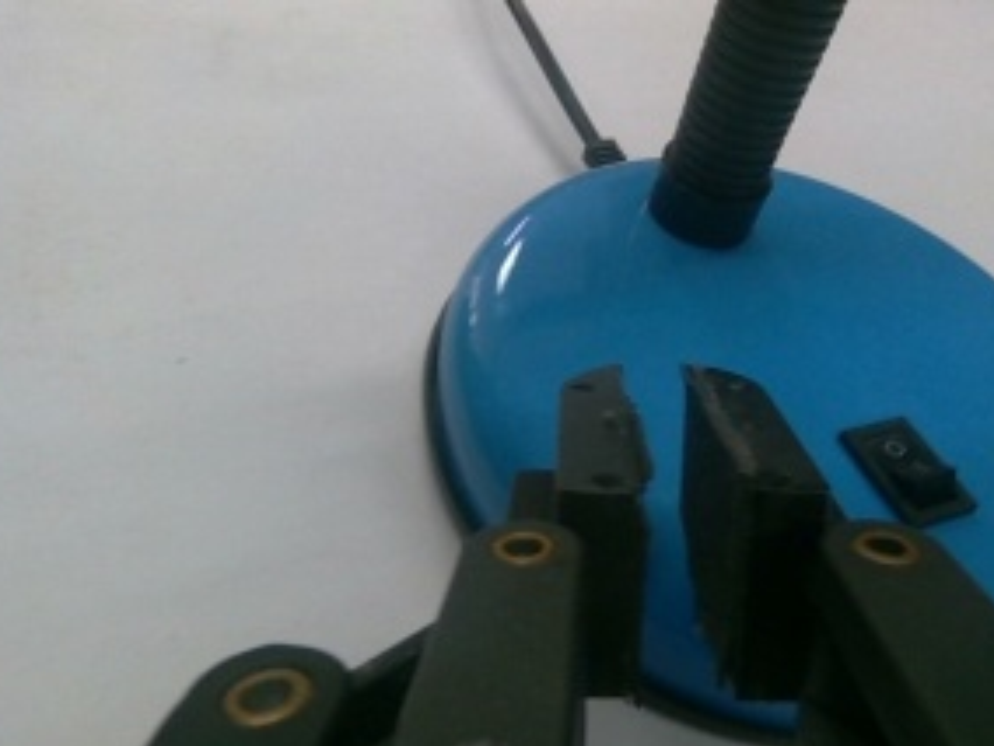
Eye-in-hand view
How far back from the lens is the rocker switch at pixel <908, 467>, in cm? From the viewpoint of this photo, the rocker switch at pixel <908, 467> is 12.6 cm away.
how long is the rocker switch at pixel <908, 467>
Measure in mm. Along its longest axis, the rocker switch at pixel <908, 467> measures 19 mm.
